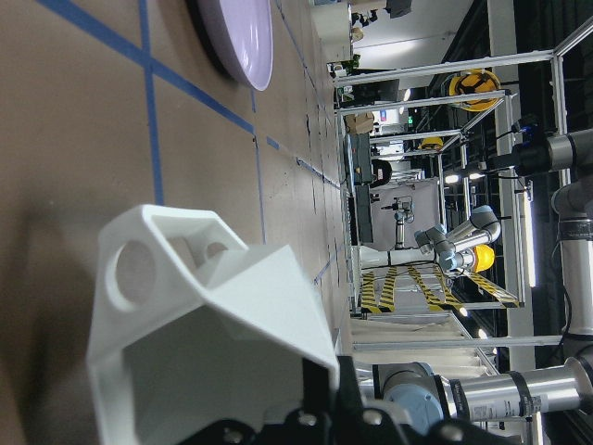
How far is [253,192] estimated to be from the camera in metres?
0.458

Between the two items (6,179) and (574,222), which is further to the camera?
(574,222)

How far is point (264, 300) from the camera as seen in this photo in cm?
14.6

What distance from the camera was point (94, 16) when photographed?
0.199 meters

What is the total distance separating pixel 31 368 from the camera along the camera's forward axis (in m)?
0.147

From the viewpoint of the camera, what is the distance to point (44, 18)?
16.5cm

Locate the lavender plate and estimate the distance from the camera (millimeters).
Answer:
[243, 38], 438 millimeters

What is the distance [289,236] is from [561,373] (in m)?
0.661

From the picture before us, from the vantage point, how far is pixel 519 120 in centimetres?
94.8

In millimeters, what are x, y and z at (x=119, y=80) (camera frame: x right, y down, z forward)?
(-91, -71, 215)

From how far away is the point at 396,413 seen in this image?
0.134 m

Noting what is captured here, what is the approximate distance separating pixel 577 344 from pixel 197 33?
1045 millimetres

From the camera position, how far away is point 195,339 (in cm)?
16.5

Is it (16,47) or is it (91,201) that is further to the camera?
(91,201)

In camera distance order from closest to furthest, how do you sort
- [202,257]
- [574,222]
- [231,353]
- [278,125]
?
[231,353], [202,257], [278,125], [574,222]

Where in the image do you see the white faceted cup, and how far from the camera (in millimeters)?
(213, 324), 170 millimeters

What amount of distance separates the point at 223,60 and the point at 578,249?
0.970 m

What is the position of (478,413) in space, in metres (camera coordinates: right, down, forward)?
(0.363, 0.392, 0.871)

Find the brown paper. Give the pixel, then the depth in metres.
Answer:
(75, 139), 0.179 metres

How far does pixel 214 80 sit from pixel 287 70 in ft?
1.378
